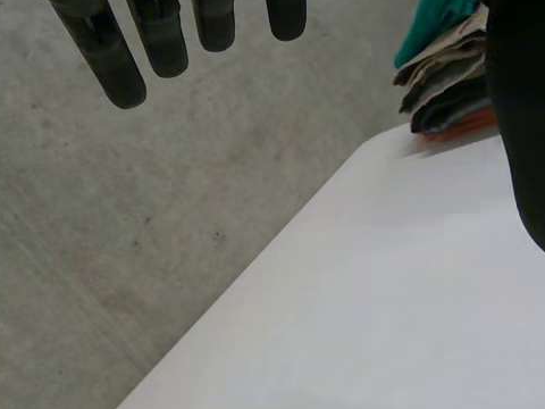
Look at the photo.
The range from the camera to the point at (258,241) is 790 millimetres.
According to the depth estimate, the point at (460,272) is 390 millimetres from the camera.
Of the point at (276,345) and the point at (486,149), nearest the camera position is the point at (276,345).
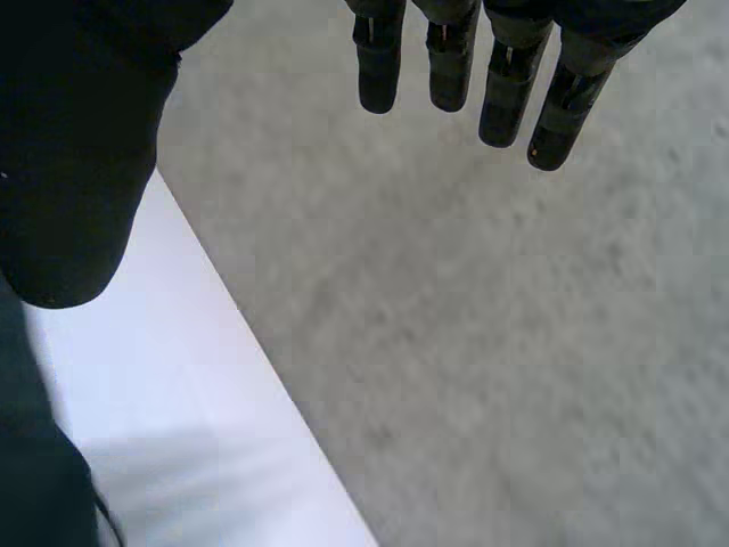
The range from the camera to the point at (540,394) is 476 millimetres.
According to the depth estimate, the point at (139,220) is 548 millimetres from the camera.
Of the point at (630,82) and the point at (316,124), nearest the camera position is the point at (630,82).
